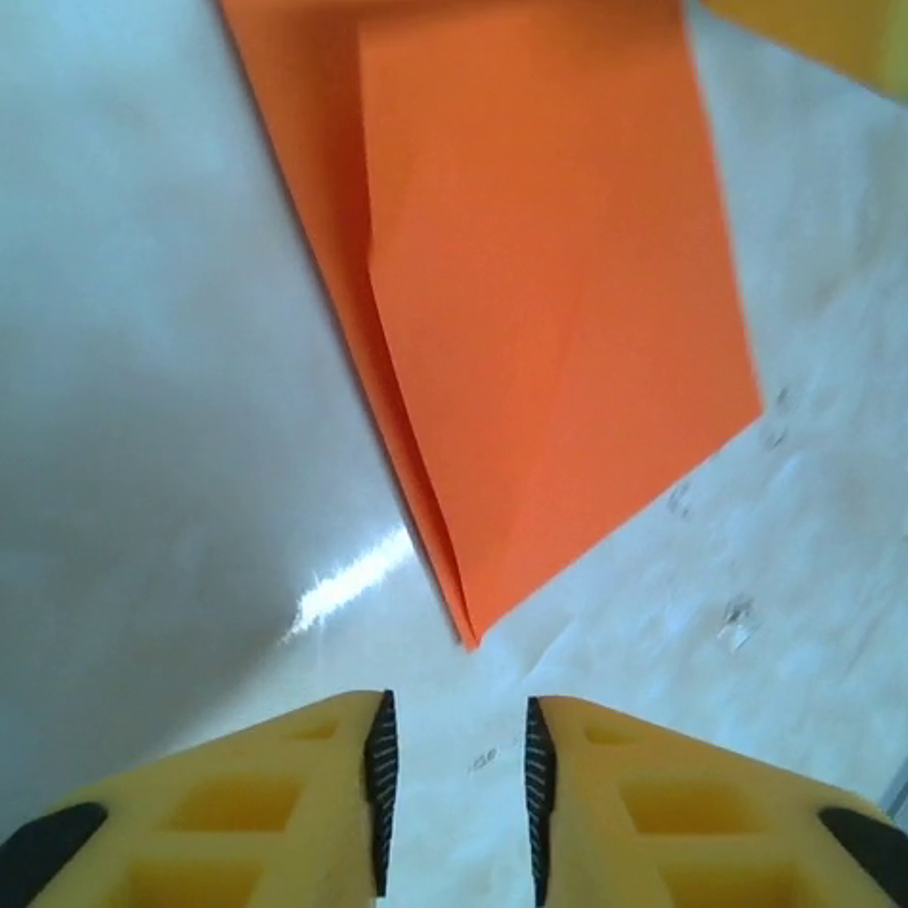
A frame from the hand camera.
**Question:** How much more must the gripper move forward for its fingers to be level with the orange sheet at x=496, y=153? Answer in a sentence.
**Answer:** The orange sheet is 2.7 inches ahead.

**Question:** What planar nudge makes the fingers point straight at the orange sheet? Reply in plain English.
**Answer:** 0.2 inches right and 2.4 inches up in the end effector's frame.

